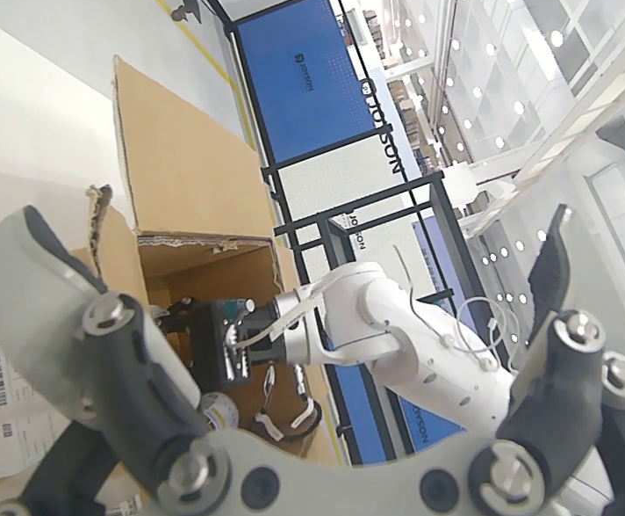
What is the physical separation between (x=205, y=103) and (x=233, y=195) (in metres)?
2.628

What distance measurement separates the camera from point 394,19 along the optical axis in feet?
14.231

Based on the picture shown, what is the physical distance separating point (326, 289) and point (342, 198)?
2979 mm

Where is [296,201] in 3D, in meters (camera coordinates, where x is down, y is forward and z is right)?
(-0.462, 3.475, -0.135)

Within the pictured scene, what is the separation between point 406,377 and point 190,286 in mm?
306

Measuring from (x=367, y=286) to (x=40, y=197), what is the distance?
32.6 cm

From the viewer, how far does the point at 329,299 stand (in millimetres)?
454

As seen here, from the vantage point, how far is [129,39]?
2.026m

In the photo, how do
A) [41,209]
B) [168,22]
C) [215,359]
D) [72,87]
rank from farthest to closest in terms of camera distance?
[168,22], [72,87], [41,209], [215,359]

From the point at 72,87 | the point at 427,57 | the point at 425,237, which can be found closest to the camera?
the point at 72,87

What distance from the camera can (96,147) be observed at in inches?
20.12

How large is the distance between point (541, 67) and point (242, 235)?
5.188m

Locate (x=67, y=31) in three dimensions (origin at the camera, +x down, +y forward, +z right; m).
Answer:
(-0.871, 1.571, -0.960)

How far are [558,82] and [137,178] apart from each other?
211.64 inches

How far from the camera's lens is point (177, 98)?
34.7cm

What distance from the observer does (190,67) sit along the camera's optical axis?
270.0 cm

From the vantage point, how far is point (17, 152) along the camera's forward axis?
0.395 m

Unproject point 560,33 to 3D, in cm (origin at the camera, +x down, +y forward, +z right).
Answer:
(-247.9, 411.9, 277.7)

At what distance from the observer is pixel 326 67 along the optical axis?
11.515ft

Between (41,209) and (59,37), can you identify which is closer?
(41,209)

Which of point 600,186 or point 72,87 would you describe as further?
point 600,186

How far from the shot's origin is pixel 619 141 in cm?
476.2

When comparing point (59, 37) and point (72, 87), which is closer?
point (72, 87)
